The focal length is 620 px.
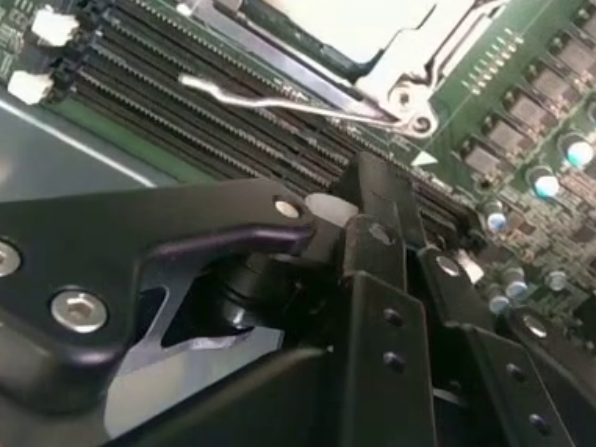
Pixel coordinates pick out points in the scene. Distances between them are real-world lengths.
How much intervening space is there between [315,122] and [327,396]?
13.3 cm

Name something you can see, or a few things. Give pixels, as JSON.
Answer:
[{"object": "thin wire lever", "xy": [255, 100]}]

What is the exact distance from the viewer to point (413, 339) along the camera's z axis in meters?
0.089

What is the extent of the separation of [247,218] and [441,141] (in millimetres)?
117

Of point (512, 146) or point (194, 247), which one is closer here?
point (194, 247)

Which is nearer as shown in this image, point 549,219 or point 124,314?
point 124,314

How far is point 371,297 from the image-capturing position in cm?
9.5

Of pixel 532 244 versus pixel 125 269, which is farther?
pixel 532 244

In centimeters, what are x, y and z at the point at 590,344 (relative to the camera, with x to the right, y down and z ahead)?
(10.9, 4.5, 22.5)

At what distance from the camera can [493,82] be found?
7.50 inches

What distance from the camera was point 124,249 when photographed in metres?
0.084

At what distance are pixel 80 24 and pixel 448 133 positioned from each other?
0.116 m

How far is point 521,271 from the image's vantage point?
0.230 meters

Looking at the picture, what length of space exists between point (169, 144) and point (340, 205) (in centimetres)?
9.2

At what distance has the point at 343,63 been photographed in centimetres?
18.7

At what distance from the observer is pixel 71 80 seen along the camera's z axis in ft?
0.619

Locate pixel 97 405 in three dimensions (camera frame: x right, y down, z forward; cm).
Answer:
(-2.3, 2.1, 7.4)

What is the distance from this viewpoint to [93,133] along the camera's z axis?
0.682ft
